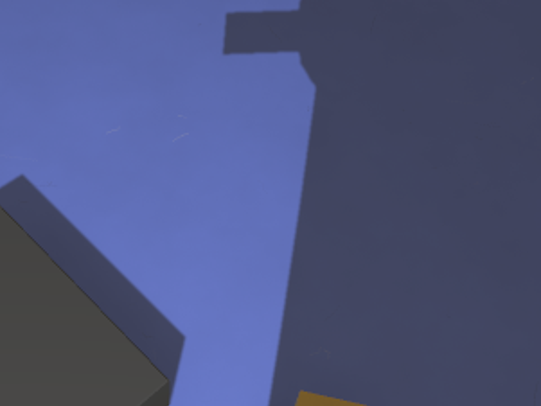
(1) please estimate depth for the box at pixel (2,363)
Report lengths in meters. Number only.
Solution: 0.375
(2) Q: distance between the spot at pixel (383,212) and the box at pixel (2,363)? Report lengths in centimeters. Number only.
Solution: 23.5
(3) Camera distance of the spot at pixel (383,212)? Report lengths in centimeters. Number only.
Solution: 48.8
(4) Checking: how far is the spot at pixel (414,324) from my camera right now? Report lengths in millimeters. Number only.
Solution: 447
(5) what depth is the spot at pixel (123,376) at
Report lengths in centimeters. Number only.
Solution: 37.7
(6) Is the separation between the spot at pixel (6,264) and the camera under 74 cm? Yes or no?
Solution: Yes.
